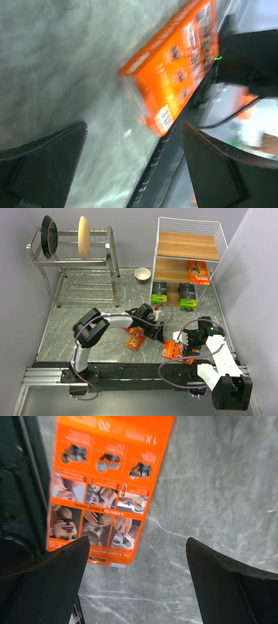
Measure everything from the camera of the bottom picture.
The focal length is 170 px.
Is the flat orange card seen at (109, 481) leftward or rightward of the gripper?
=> Left, judging by the image.
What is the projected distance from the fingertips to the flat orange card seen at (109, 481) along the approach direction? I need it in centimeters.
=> Close to 5.4 cm.
